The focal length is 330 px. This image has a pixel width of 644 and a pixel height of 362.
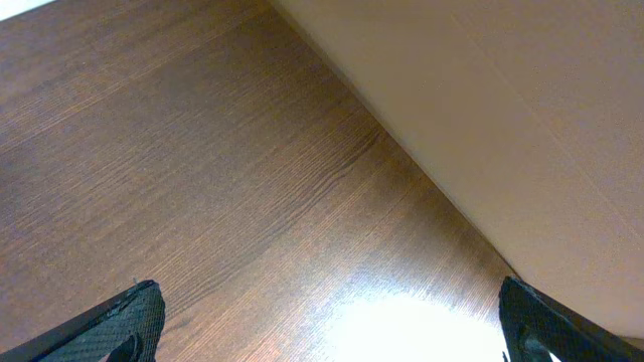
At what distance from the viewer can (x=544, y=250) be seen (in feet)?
1.454

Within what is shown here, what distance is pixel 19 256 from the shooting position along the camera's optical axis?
339mm

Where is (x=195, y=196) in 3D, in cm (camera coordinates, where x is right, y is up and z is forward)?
(-15.4, -2.1, 40.7)

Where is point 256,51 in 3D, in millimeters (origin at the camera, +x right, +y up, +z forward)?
(-96, 196, 497)

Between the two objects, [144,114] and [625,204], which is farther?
[144,114]

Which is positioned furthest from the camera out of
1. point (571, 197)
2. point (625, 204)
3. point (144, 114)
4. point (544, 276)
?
point (544, 276)

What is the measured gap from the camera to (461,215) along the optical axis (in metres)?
0.514

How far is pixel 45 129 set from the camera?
0.381 meters

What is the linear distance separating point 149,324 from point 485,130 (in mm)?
419

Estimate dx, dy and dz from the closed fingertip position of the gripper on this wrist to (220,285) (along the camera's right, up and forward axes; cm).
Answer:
(-11.6, -9.0, 29.0)

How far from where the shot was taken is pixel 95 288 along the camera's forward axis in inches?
13.76

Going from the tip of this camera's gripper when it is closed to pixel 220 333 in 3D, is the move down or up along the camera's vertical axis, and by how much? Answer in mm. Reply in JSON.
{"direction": "down", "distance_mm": 140}

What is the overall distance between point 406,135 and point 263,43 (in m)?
0.264

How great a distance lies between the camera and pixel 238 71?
1.569 ft

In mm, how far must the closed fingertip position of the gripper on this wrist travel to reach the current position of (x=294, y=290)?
330

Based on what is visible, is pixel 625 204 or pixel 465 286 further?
pixel 465 286

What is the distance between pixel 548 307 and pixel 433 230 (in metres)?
0.435

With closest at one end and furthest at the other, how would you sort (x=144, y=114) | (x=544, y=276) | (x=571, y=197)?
1. (x=571, y=197)
2. (x=144, y=114)
3. (x=544, y=276)

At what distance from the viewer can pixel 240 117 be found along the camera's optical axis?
18.02 inches

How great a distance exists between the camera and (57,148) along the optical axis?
14.92 inches

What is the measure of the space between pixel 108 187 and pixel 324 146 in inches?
11.07

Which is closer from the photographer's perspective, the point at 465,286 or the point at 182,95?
the point at 182,95

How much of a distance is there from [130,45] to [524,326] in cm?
52.4

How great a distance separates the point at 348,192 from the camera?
47.0cm

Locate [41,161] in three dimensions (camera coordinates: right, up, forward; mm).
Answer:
(-318, 21, 370)

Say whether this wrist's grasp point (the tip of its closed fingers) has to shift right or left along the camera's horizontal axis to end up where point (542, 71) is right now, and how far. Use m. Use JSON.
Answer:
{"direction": "right", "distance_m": 0.222}

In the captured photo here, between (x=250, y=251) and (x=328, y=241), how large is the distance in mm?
104
